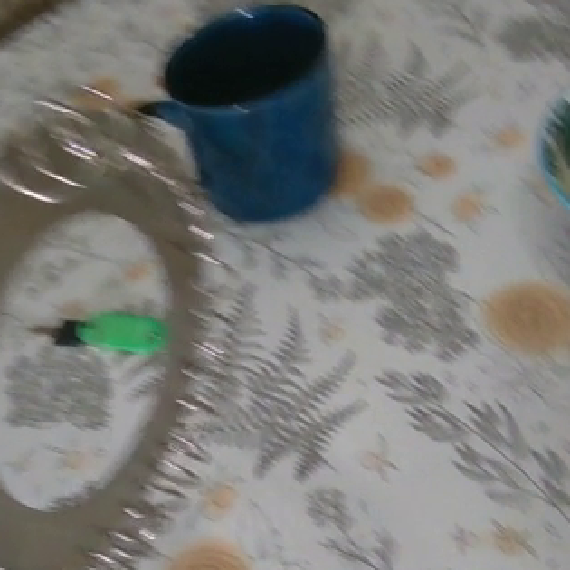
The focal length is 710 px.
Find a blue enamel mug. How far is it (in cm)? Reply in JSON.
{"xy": [256, 105], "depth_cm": 33.3}
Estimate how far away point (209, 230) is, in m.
0.41
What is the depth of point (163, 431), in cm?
34.7
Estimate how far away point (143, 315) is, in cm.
39.1
